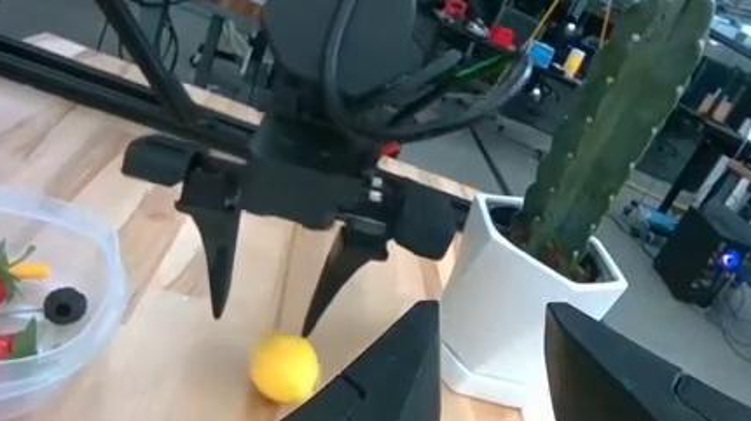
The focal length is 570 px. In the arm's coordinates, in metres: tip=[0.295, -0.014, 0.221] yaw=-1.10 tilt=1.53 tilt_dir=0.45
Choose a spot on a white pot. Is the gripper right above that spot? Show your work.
White pot: pixel (500, 313)
Going straight down, the gripper lands: below the image
Gap right in the image ≈ 0.096 m
Gap up in the image ≈ 0.291 m
Image right, in the arm's axes = (cos(yaw), sin(yaw)) = (cos(-1.10), sin(-1.10)) = (0.454, -0.891)
Image up, in the arm's axes = (-sin(yaw), cos(yaw)) = (0.891, 0.454)
Move = gap right * image right + gap up * image up = 0.096 * (0.454, -0.891) + 0.291 * (0.891, 0.454) = (0.303, 0.047) m
Target = tip + move = (0.295, -0.014) + (0.303, 0.047) = (0.598, 0.033) m
Length of the move = sqrt(0.303^2 + 0.047^2) = 0.307 m
Lined up (within 0.02 m)? 0.307 >= 0.02, so no
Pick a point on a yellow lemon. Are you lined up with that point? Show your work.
Yellow lemon: pixel (285, 369)
Going straight down, the gripper lands: below the image
Gap right in the image ≈ -0.041 m
Gap up in the image ≈ 0.206 m
Image right, in the arm's axes = (cos(yaw), sin(yaw)) = (cos(-1.10), sin(-1.10)) = (0.454, -0.891)
Image up, in the arm's axes = (-sin(yaw), cos(yaw)) = (0.891, 0.454)
Move = gap right * image right + gap up * image up = -0.041 * (0.454, -0.891) + 0.206 * (0.891, 0.454) = (0.165, 0.130) m
Target = tip + move = (0.295, -0.014) + (0.165, 0.130) = (0.460, 0.116) m
Length of the move = sqrt(0.165^2 + 0.130^2) = 0.210 m
Lined up (within 0.02 m)? 0.210 >= 0.02, so no
